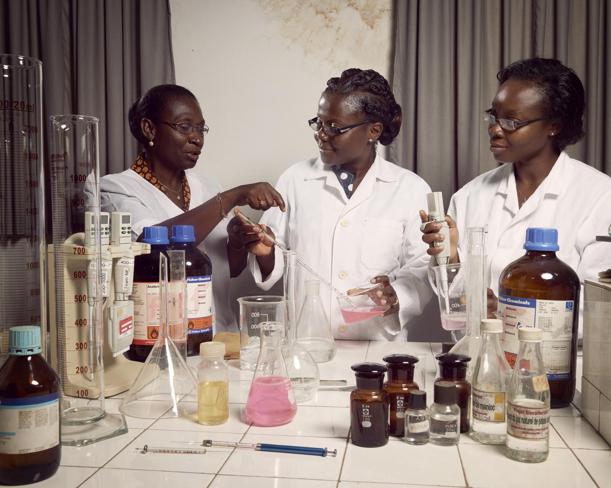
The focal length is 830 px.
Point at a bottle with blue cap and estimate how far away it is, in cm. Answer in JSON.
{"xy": [542, 309], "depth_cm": 137.4}
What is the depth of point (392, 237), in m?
2.290
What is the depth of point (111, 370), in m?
1.507
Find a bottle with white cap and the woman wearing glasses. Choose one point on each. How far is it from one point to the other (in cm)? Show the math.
Bottle with white cap: pixel (528, 402), depth ≈ 120.2 cm
Woman wearing glasses: pixel (350, 211), depth ≈ 231.9 cm
Gap across the image ≈ 37.4 cm
Depth gap = 231.9 - 120.2 = 111.7 cm
Total distance = √(gap across the image² + depth gap²) = √(37.4² + 111.7²) = 117.8 cm
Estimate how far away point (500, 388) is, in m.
1.266
